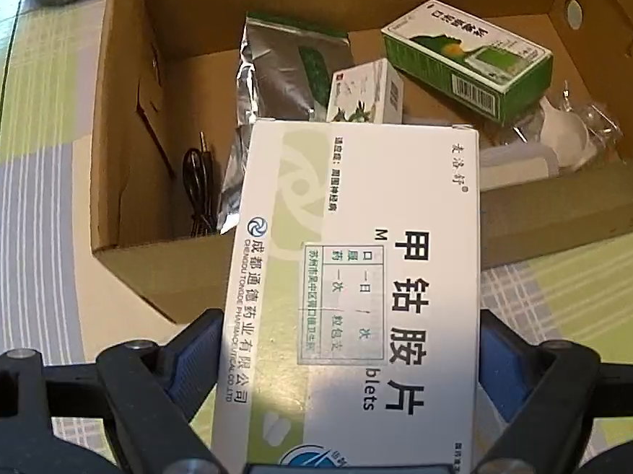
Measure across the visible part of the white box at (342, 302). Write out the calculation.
Actual size: about 6.8 cm
Opposite edges: (227, 297), (478, 308)
Apparent size = sqrt((478 - 227)^2 + (308 - 297)^2) = 251 px
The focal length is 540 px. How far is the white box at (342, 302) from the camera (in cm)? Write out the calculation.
Distance from the camera = focal length * actual size / apparent size = 540 * 6.8 / 251 = 14.6 cm
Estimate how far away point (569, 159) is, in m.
0.318
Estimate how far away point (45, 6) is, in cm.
43.4
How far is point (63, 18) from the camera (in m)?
0.425
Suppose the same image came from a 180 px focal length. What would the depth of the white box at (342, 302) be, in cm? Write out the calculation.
Distance from the camera = focal length * actual size / apparent size = 180 * 6.8 / 251 = 4.9 cm
